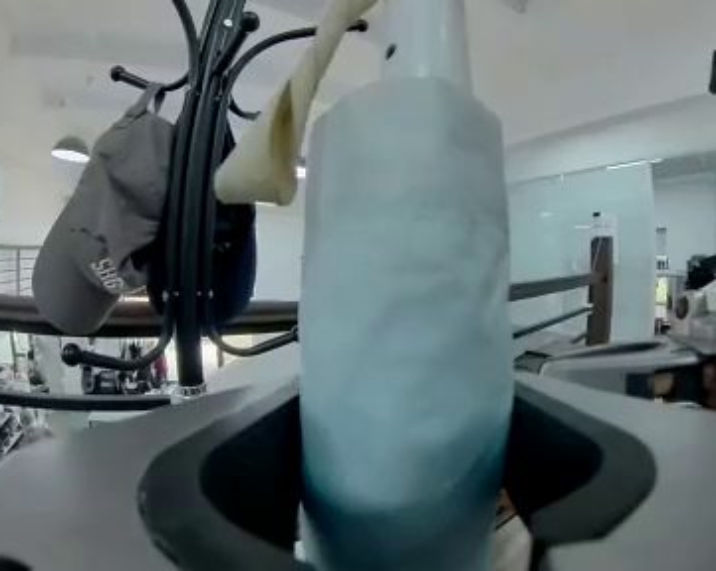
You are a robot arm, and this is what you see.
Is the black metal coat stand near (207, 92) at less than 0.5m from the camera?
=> Yes.
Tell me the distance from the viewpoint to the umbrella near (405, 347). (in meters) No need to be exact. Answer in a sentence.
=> It's about 0.07m away.
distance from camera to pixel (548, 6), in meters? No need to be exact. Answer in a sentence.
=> I'd estimate 1.79m.
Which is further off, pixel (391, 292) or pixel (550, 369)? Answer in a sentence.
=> It's pixel (550, 369).
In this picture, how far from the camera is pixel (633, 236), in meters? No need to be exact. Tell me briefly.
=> Roughly 2.97m from the viewpoint.
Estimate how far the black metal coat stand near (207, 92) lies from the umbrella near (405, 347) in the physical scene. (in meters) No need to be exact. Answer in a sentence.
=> That's roughly 0.39m.
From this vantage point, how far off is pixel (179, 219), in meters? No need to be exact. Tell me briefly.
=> Depth: 0.32m.
